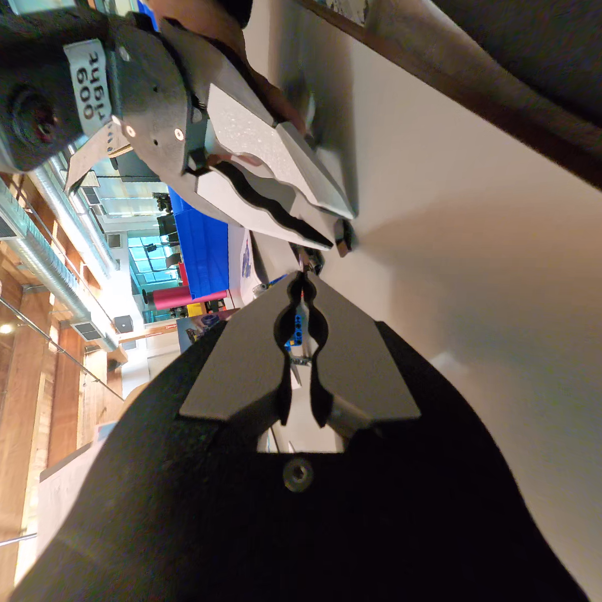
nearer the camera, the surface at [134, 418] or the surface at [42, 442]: the surface at [134, 418]
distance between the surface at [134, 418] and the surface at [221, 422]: 2.2 cm
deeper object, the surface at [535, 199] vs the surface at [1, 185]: the surface at [1, 185]
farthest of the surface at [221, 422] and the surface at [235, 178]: the surface at [235, 178]
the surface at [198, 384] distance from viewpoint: 7.2 cm
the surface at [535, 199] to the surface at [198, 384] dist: 11.7 cm
